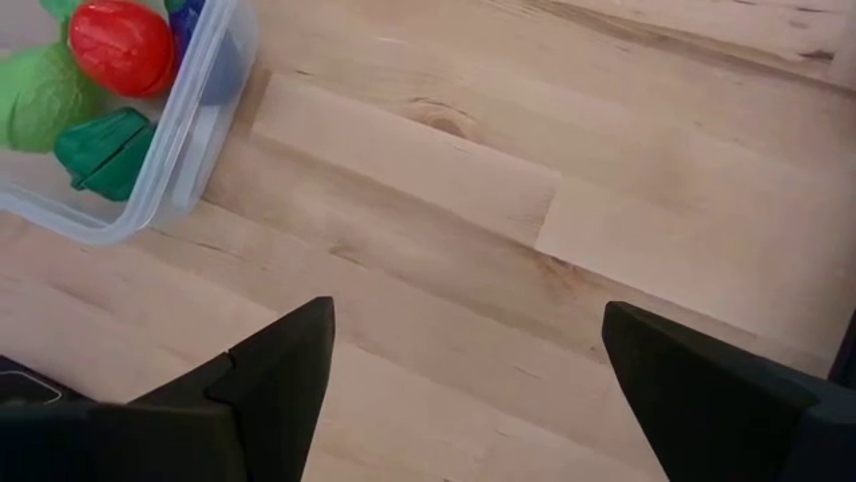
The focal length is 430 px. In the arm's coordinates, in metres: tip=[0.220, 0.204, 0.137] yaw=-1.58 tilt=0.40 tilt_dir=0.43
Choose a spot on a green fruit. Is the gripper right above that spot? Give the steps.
Green fruit: pixel (48, 94)
Spot straight below the gripper: (488, 274)
Error right in the picture ≈ -0.252 m
Error up in the picture ≈ 0.106 m
Picture right, in the arm's axes = (cos(yaw), sin(yaw)) = (cos(-1.58), sin(-1.58)) = (-0.009, -1.000)
Picture up, in the arm's axes = (-sin(yaw), cos(yaw)) = (1.000, -0.009)
Move = error right × picture right + error up × picture up = -0.252 × (-0.009, -1.000) + 0.106 × (1.000, -0.009) = (0.108, 0.251) m
Goal = tip + move = (0.220, 0.204) + (0.108, 0.251) = (0.328, 0.455) m
Length of the move = √(0.108² + 0.251²) = 0.273 m
Lined up (within 0.02 m)? 0.273 ≥ 0.02, so no
